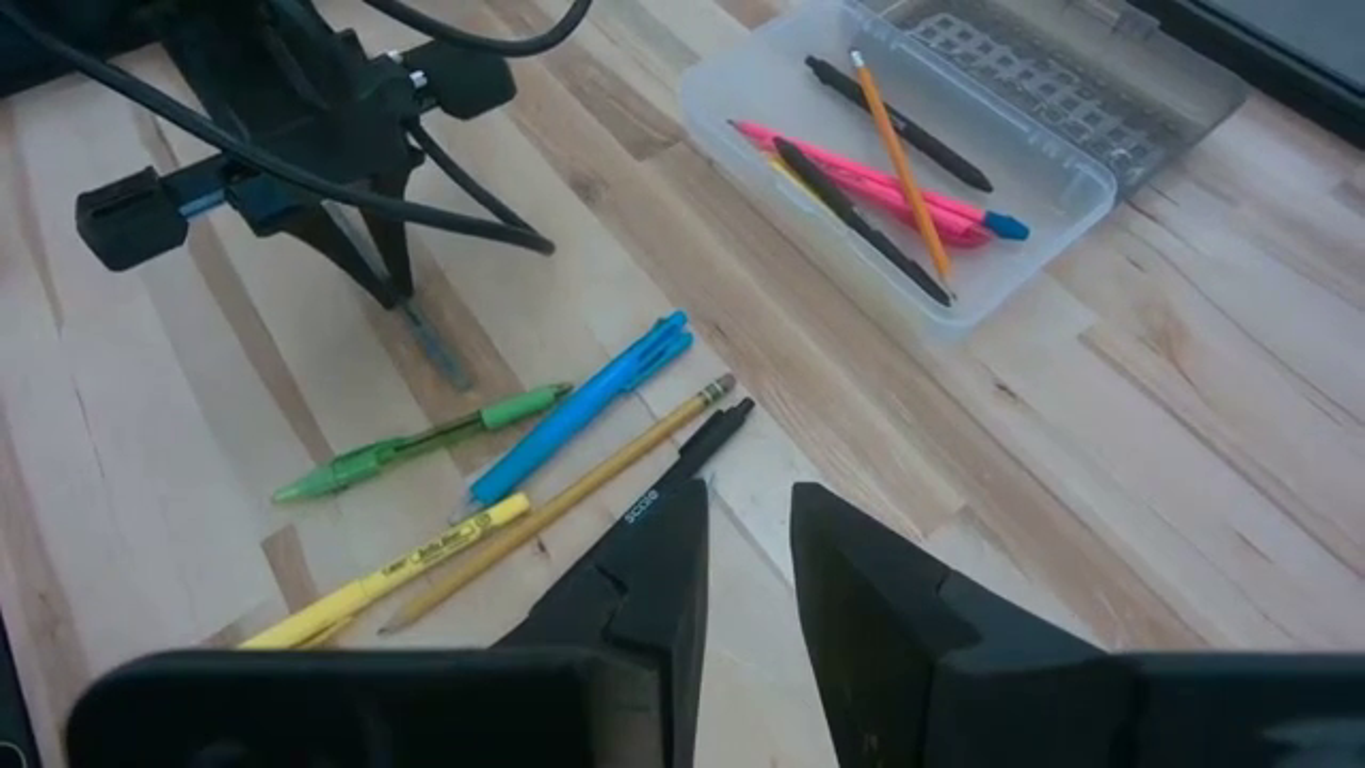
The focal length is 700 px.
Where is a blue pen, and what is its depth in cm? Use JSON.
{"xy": [666, 342], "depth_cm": 34.3}
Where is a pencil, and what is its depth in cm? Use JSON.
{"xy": [485, 557], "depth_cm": 29.8}
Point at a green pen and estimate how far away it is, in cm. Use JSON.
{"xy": [363, 461], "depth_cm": 31.5}
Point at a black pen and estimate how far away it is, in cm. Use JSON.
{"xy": [845, 86], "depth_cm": 42.7}
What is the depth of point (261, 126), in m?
0.266
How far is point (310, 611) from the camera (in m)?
0.283
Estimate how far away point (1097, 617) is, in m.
0.291
